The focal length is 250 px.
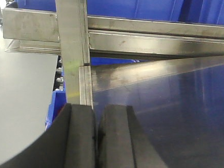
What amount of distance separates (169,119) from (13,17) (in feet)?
1.27

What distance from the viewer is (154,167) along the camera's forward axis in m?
0.08

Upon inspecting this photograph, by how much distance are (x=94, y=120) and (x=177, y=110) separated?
294 millimetres

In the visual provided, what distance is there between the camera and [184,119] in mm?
358

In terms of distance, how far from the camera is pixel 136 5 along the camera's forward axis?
643 millimetres

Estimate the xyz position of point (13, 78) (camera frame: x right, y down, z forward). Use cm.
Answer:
(-85.5, -5.0, 215.1)

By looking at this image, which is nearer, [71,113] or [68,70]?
[71,113]

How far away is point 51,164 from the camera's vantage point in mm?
74

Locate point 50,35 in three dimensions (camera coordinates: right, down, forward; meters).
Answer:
(-0.137, -0.108, 0.552)

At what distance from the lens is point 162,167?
7.9 cm

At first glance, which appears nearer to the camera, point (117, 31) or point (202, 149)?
point (202, 149)

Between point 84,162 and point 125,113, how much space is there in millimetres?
35

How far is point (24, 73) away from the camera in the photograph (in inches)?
88.40

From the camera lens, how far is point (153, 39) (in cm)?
56.7

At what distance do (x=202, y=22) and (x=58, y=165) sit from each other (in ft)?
2.15

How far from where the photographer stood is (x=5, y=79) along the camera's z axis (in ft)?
7.00

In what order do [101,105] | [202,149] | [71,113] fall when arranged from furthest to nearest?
[101,105] > [202,149] > [71,113]
